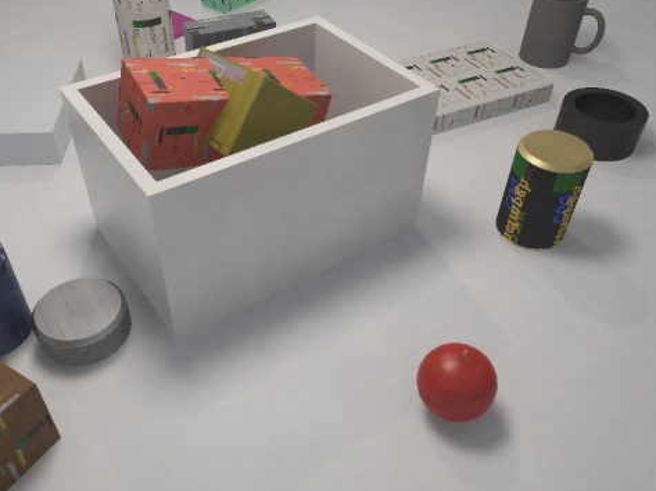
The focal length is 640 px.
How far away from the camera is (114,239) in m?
0.652

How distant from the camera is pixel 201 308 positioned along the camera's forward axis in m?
0.587

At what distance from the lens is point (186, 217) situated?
512 millimetres

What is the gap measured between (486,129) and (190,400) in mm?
561

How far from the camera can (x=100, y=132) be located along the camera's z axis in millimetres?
540

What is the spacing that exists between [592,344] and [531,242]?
0.132m

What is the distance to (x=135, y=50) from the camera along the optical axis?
0.892 meters

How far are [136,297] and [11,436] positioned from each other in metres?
0.199

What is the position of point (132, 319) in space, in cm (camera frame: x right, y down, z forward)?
(-18.9, 7.2, 60.7)

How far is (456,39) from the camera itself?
1.096 m

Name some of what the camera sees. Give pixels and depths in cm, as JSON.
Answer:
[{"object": "book", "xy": [477, 83], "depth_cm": 92.2}, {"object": "mug", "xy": [556, 25], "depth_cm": 98.1}]

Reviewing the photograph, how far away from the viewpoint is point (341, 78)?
28.22 inches

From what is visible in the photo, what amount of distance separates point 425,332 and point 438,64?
1.645 feet

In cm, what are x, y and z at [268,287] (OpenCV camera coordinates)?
(-5.9, 4.2, 63.0)

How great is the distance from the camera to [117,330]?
56.3 centimetres
